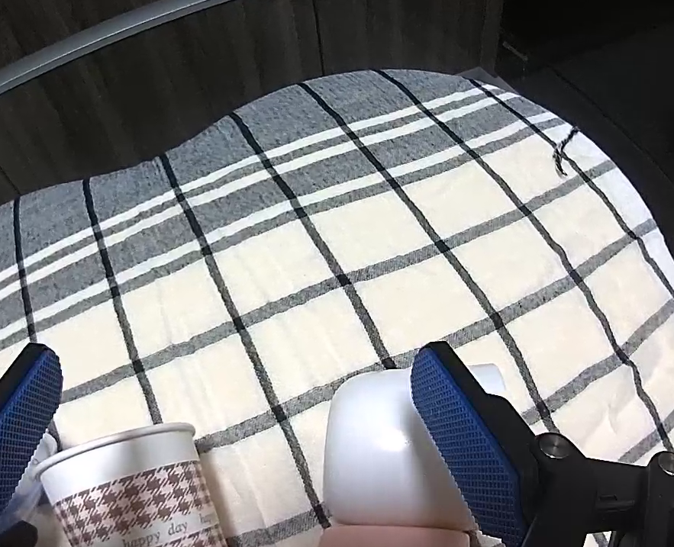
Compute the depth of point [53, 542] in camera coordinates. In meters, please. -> 0.177
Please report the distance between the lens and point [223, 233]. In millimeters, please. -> 278
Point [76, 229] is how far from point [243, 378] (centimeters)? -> 16.3
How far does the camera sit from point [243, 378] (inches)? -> 9.1
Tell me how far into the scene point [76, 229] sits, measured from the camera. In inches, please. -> 11.2
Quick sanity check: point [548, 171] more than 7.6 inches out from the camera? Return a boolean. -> True
